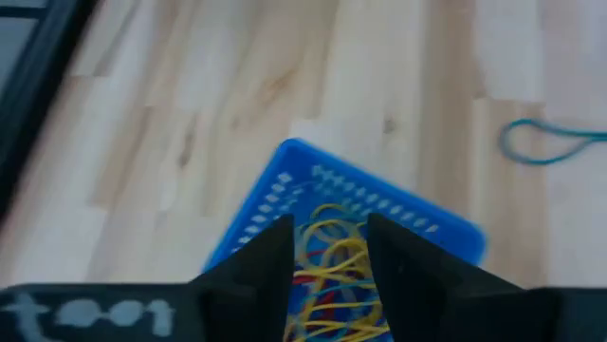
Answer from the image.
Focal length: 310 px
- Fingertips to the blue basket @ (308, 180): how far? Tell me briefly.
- 8.8 cm from the fingertips.
